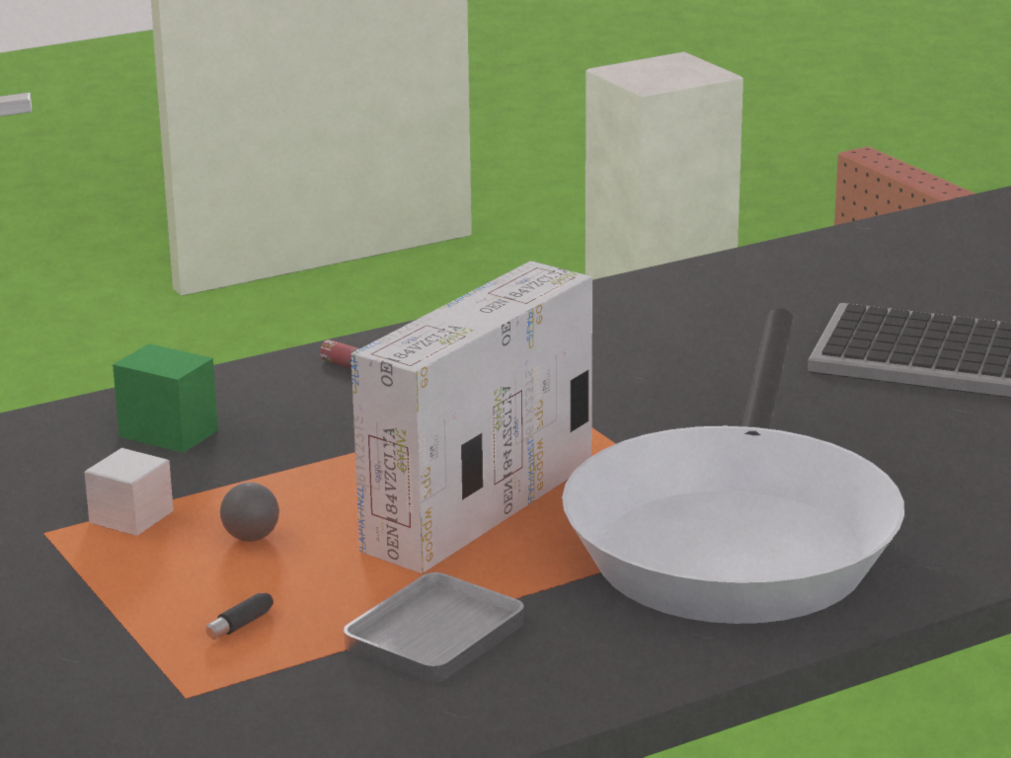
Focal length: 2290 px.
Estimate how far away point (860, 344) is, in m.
1.93
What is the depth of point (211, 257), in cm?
456.5
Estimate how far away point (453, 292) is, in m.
4.57
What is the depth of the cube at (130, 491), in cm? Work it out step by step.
Real size ≈ 6.1 cm
Edges: (87, 495), (171, 488)
Size in the image = sqrt((171 - 87)^2 + (495 - 488)^2) = 84 px
Depth = focal length * real size / size in the image = 2290 * 6.1 / 84 = 166.3 cm
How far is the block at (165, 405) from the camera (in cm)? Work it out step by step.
Real size ≈ 8.3 cm
Edges: (161, 346), (169, 448)
Size in the image = sqrt((169 - 161)^2 + (448 - 346)^2) = 102 px
Depth = focal length * real size / size in the image = 2290 * 8.3 / 102 = 186.3 cm
